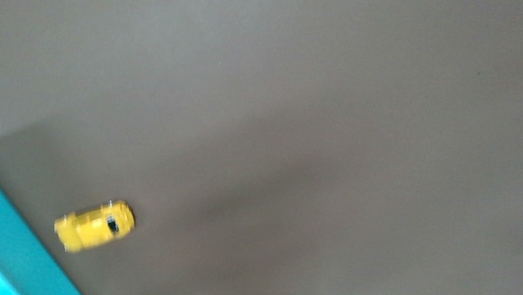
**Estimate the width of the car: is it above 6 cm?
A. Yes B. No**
B. No

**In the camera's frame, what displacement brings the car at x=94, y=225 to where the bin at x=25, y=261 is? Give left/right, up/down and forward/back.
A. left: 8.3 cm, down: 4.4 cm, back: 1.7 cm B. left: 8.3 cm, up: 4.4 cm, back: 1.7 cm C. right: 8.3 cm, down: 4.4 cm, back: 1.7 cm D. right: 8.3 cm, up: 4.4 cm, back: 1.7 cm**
A. left: 8.3 cm, down: 4.4 cm, back: 1.7 cm

